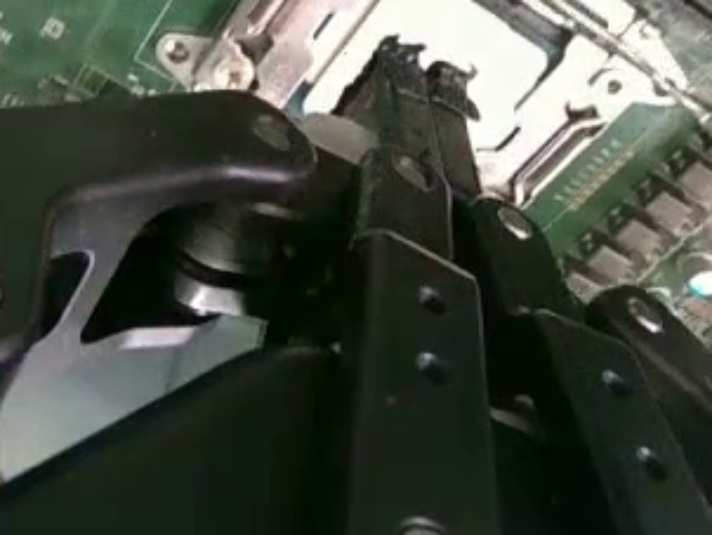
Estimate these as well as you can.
<question>i need the depth for point (378,137)
1. 72 mm
2. 134 mm</question>
<answer>2</answer>
<question>Could you tell me how far apart point (147,467) and point (378,137) really are?
1. 279 mm
2. 144 mm
3. 74 mm
4. 38 mm</question>
<answer>3</answer>
<question>Let me know the depth of point (147,467).
1. 151 mm
2. 70 mm</question>
<answer>2</answer>
